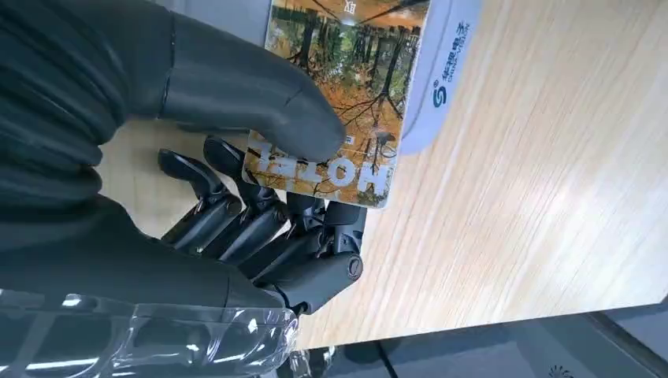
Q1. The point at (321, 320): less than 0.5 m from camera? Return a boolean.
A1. True

